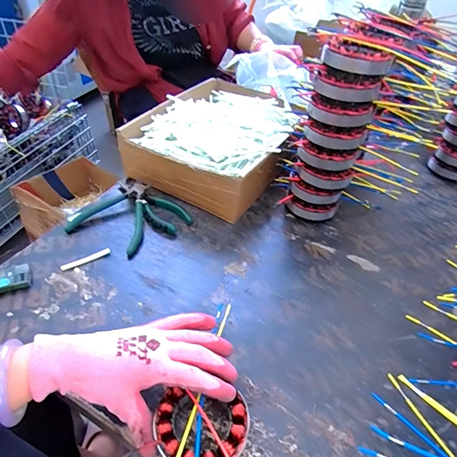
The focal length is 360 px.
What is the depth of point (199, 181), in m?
0.627
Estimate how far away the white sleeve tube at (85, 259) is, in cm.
51.3
